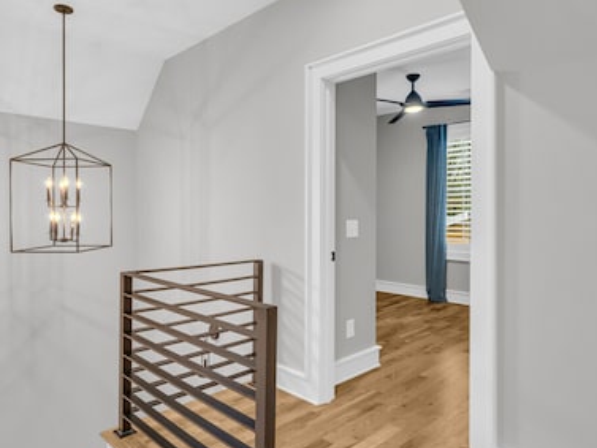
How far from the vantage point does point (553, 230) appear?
1.69m

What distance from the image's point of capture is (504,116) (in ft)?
5.88

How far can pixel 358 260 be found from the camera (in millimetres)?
3093

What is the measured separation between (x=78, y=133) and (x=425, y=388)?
12.2 ft

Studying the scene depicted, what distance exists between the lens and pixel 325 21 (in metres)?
2.58

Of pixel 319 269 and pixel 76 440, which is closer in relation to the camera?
pixel 319 269

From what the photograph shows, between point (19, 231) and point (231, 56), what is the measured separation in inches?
97.5

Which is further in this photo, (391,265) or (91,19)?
(391,265)

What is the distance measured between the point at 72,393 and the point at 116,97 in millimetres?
2834

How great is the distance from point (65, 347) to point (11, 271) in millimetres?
864

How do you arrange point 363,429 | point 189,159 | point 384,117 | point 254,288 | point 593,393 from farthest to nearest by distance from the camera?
point 384,117
point 189,159
point 254,288
point 363,429
point 593,393

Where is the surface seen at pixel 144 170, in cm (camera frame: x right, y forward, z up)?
(-155, 438, 54)

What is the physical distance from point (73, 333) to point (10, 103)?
2149mm

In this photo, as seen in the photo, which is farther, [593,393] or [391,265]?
[391,265]

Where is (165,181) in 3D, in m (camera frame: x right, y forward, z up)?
(-1.24, 4.04, 0.40)

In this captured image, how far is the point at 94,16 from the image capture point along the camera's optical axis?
10.2 feet

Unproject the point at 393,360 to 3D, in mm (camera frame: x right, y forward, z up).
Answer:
(704, 3363, -1020)

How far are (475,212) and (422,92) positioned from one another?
3.73 meters

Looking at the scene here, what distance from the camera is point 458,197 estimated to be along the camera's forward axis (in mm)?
5880

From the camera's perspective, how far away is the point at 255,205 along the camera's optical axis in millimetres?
3015

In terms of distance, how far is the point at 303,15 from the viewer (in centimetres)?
270

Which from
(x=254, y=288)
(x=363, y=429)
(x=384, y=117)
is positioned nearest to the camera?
(x=363, y=429)

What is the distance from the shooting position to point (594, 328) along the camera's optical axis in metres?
1.61
